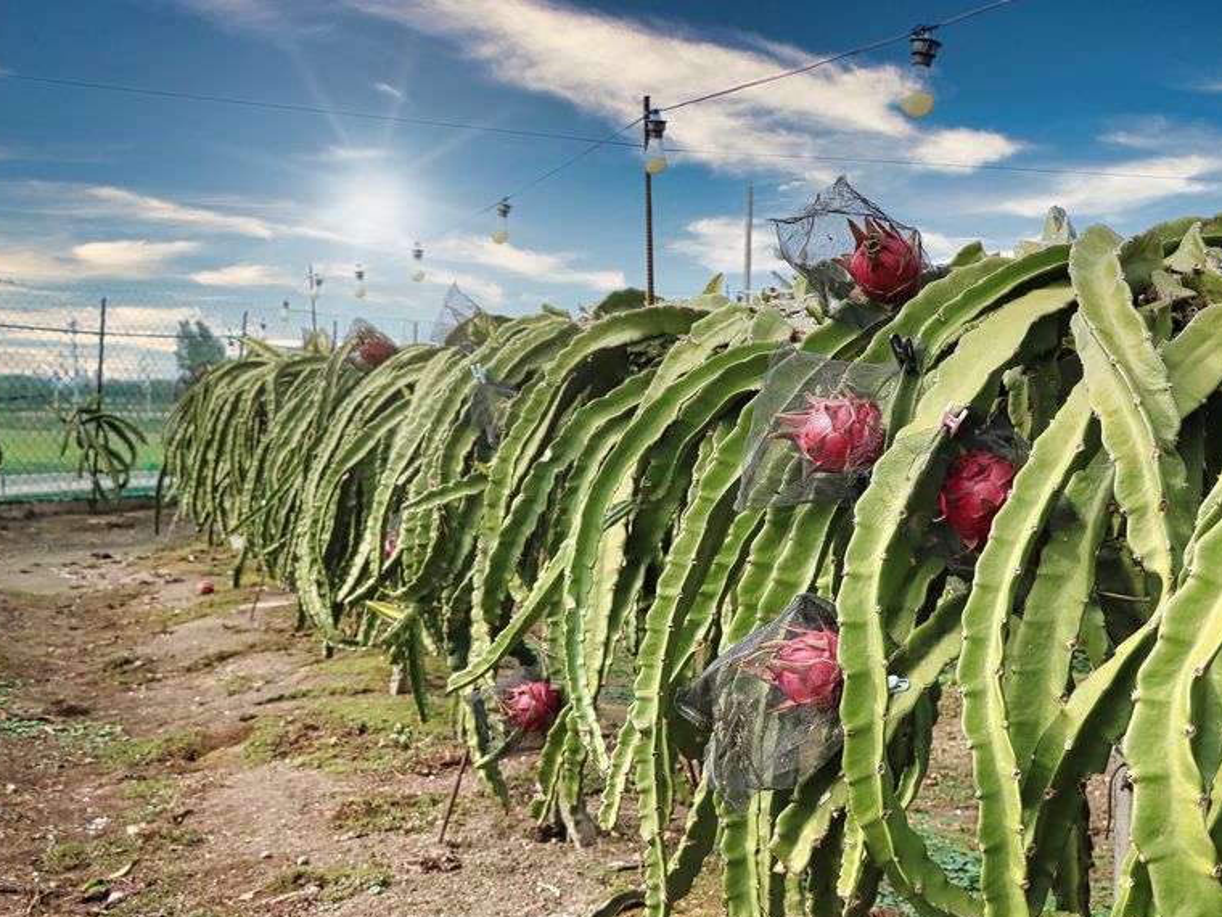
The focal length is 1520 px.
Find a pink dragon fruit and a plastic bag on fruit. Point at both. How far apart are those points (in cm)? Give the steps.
Pink dragon fruit: at (836, 431), depth ≈ 165.1 cm
Plastic bag on fruit: at (770, 702), depth ≈ 159.8 cm
Difference in the image plane ≈ 29.4 cm
Depth difference = 165.1 - 159.8 = 5.3 cm
Total distance = sqrt(difference in the image plane^2 + depth difference^2) = sqrt(29.4^2 + 5.3^2) = 29.9 cm
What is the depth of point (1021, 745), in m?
1.42
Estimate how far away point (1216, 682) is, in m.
1.27
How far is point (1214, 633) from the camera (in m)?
1.24
